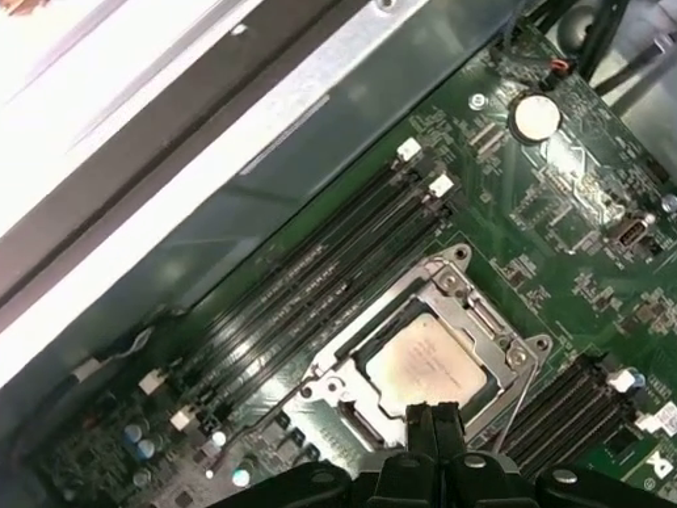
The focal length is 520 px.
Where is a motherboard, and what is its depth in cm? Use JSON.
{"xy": [505, 255], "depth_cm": 23.8}
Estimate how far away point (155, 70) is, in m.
0.26
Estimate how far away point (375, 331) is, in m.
0.23
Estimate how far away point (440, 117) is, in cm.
23.8
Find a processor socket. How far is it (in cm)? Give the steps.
Pixel: (430, 343)
Endpoints: (352, 432), (493, 307)
Size in the image = √((493 - 352)² + (432 - 307)²) = 188 px
Physical size ≈ 8.4 cm
Depth = focal length × physical size / size in the image = 520 × 8.4 / 188 = 23.2 cm
